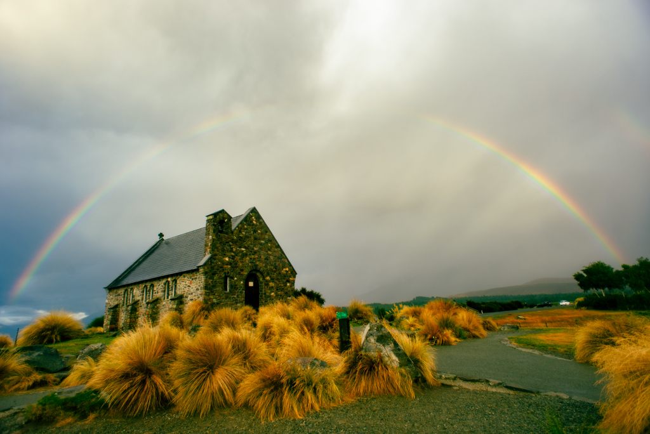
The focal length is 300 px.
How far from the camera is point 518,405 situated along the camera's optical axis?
4.81 metres

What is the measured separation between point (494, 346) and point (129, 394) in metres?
10.5

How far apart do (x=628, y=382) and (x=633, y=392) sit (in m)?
0.19

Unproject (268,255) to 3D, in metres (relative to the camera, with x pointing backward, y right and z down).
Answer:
(-26.02, -4.88, 3.30)

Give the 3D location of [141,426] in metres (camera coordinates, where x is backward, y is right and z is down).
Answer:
(-5.13, -3.10, 3.55)

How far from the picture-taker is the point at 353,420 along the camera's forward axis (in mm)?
4832

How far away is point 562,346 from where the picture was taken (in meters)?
9.24

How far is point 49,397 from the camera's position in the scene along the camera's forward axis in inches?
223

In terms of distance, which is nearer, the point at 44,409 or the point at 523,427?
the point at 523,427

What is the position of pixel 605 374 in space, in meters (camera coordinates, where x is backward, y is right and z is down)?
(-6.04, 5.58, 3.14)

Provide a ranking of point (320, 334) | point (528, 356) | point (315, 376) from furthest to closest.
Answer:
point (320, 334)
point (528, 356)
point (315, 376)

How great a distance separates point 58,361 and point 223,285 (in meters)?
12.9

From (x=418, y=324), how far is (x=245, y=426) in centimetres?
1018

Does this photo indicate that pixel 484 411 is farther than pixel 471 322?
No

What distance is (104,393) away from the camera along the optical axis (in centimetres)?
583

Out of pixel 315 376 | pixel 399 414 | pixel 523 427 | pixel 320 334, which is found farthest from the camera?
pixel 320 334

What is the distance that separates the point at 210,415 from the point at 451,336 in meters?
9.50

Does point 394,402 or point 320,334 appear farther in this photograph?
point 320,334

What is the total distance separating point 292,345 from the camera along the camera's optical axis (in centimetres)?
755

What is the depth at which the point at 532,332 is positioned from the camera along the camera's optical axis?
12.6 metres

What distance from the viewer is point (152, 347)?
22.9 feet

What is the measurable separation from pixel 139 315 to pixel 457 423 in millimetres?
30194

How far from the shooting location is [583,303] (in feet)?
68.4
